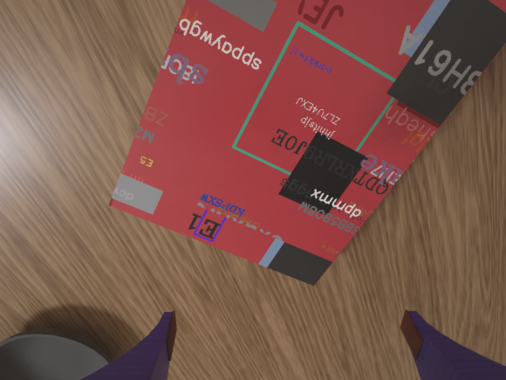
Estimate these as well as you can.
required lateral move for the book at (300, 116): right
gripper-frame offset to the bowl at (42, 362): left: 0.20 m, down: 0.19 m, forward: 0.13 m
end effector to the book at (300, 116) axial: 0.10 m
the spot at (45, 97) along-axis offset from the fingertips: 0.13 m
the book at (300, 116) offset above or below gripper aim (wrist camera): up: 0.05 m
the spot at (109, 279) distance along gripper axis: 0.13 m
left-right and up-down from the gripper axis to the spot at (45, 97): left: 0.14 m, up: 0.05 m
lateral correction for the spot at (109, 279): left
